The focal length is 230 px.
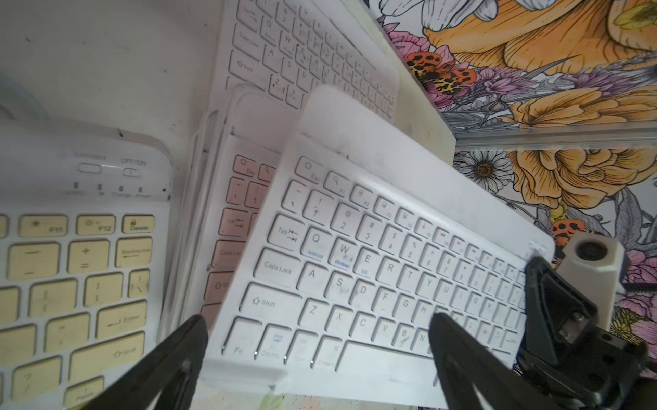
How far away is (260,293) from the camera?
0.365 feet

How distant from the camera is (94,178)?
0.11 m

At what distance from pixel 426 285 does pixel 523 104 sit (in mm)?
495

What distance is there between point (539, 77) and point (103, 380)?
59.3 centimetres

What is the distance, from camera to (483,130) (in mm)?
601

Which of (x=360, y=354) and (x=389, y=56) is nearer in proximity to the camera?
(x=360, y=354)

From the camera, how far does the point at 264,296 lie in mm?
112

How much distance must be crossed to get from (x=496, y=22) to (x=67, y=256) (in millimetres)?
443

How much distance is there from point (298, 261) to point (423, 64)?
40.5cm

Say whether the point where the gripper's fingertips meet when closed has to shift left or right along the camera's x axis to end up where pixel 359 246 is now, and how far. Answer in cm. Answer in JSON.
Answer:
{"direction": "right", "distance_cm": 2.2}

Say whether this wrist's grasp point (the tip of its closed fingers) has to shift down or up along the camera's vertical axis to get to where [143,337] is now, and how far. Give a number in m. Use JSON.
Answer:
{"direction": "down", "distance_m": 0.026}

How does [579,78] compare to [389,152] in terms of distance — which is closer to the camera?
[389,152]

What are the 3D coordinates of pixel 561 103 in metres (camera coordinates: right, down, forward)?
(0.450, -0.166, 0.430)

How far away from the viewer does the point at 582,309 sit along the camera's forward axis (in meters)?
0.20

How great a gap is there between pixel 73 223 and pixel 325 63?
0.21m

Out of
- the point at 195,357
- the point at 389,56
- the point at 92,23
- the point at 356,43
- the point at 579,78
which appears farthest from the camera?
the point at 579,78

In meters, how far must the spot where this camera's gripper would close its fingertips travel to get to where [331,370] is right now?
0.06

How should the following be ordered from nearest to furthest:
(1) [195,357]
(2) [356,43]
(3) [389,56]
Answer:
(1) [195,357] → (2) [356,43] → (3) [389,56]

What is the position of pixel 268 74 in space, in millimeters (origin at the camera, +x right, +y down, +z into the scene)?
(-40, -88, 174)

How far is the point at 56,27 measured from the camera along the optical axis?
0.10 m

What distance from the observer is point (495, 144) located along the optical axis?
0.60 m

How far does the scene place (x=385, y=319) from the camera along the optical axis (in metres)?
0.14

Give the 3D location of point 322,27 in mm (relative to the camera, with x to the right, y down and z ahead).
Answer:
(1, -146, 210)

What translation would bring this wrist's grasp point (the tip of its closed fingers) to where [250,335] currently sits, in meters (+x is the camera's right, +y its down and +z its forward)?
(-0.034, 0.012, 0.016)

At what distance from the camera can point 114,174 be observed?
119mm

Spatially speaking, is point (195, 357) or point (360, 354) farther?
point (360, 354)

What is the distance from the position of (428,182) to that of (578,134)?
612 mm
